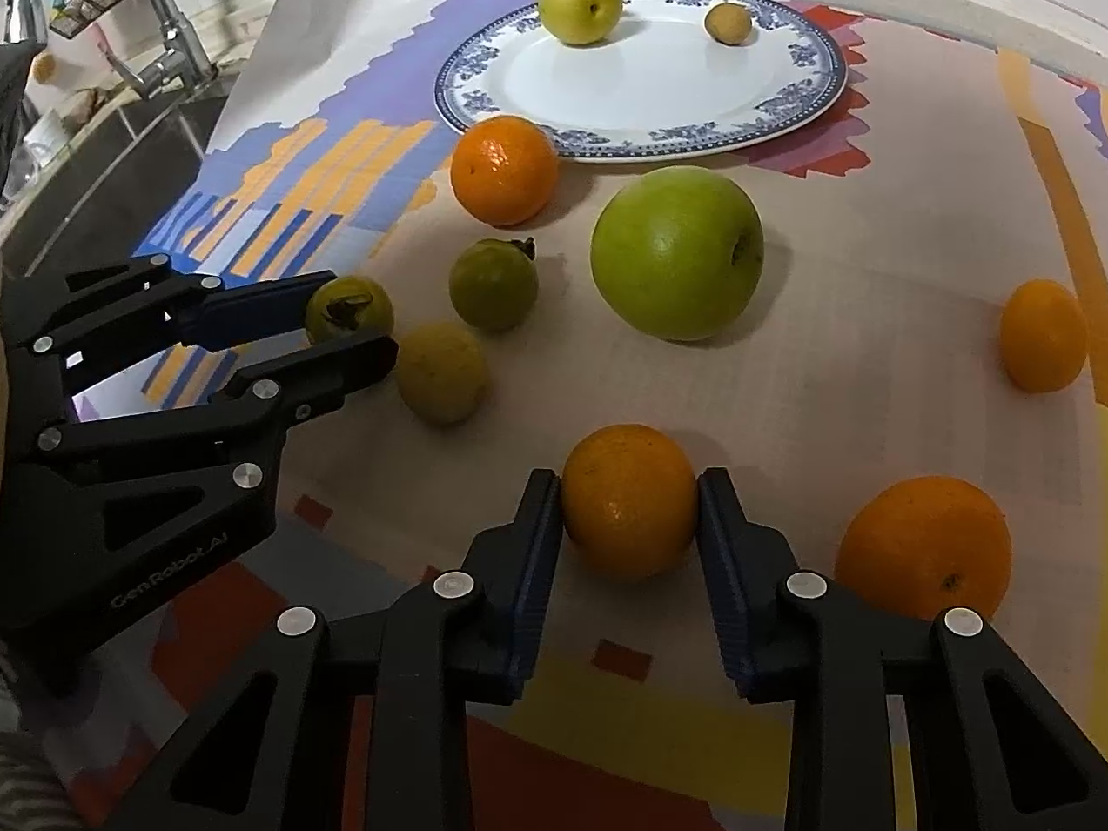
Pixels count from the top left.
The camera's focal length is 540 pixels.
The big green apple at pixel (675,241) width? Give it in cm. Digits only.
5
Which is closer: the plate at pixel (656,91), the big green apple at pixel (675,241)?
big green apple
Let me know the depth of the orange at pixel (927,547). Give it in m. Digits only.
0.09
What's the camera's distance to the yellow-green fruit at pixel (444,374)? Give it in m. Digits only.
0.14
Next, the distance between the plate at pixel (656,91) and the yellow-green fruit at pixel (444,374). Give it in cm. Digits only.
18
